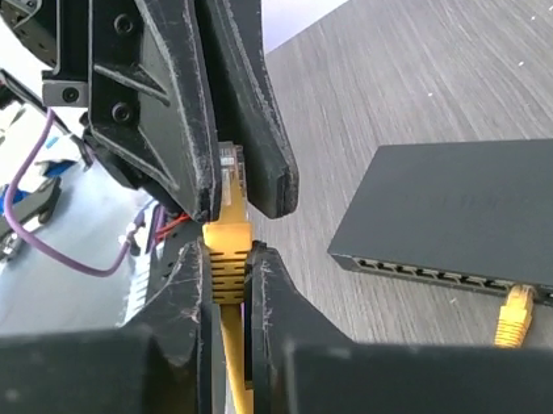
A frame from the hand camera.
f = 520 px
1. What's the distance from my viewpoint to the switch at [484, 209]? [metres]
0.314
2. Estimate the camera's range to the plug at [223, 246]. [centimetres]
13.1
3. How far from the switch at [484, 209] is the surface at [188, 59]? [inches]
9.2
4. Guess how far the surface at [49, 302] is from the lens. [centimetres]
62.9
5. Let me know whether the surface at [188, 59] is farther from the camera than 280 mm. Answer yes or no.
no
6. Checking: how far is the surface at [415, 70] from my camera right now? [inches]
19.0
